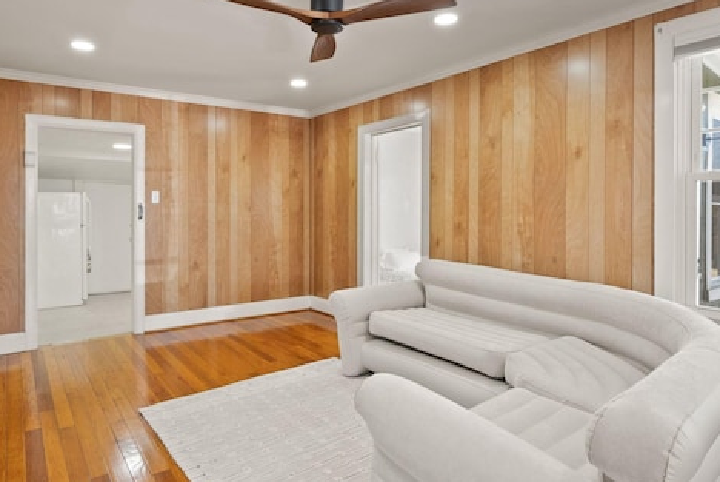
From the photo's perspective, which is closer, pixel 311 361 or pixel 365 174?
pixel 311 361

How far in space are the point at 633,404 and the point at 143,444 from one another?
240 centimetres

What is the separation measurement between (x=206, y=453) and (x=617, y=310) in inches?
90.0

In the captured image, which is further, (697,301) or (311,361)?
(311,361)

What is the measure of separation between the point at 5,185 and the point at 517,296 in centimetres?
437

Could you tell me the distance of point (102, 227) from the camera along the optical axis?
7.22 metres

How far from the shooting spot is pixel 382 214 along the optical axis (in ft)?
17.7

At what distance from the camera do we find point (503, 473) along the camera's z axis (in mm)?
1158

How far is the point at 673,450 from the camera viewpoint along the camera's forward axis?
1.02m

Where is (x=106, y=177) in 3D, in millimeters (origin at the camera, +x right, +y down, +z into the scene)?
(-4141, -1037, 7207)

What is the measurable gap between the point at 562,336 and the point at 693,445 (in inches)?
72.7

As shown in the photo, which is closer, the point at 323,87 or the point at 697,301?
the point at 697,301

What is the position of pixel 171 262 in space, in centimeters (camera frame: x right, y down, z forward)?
(-203, 22, 484)

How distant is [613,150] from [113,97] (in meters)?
4.40

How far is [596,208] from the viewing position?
10.2 ft

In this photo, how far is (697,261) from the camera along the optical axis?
2746 mm

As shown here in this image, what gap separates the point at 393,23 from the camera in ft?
9.81

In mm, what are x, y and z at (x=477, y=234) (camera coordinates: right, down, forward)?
(964, -60, 3845)

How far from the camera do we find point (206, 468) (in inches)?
89.5

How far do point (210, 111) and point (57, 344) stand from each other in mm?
2787

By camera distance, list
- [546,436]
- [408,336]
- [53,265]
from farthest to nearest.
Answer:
[53,265] → [408,336] → [546,436]

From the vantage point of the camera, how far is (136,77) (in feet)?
13.6

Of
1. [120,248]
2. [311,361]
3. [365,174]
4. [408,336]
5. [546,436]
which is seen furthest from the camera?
[120,248]
